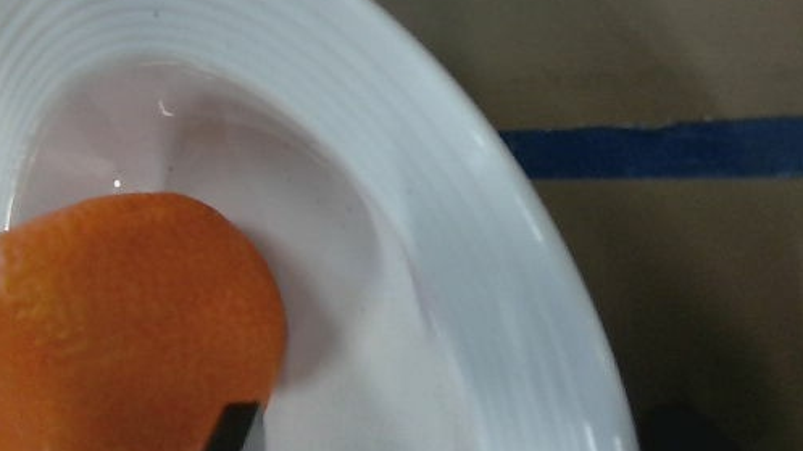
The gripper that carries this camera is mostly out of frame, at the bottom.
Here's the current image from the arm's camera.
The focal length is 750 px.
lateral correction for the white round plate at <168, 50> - Left.
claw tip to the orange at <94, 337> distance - 0.076 m.
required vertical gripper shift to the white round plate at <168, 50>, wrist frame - 0.081 m up.
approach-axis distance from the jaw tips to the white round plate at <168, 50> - 0.007 m.
